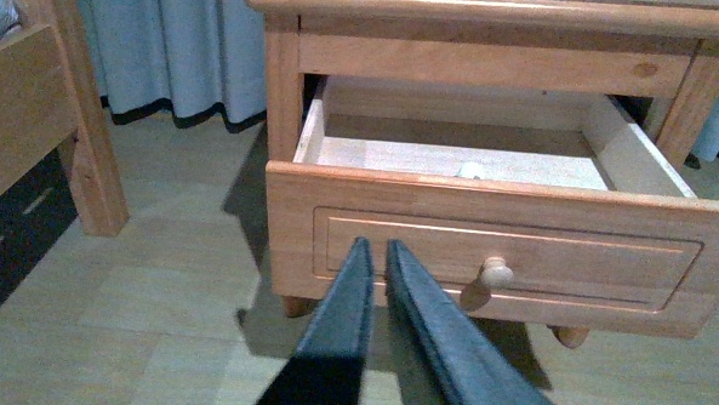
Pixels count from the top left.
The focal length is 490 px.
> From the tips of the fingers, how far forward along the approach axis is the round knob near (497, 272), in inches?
That'd be 8.1 inches.
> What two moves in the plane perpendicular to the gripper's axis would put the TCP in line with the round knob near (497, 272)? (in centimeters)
It's 12.3 centimeters right and 20.1 centimeters down.
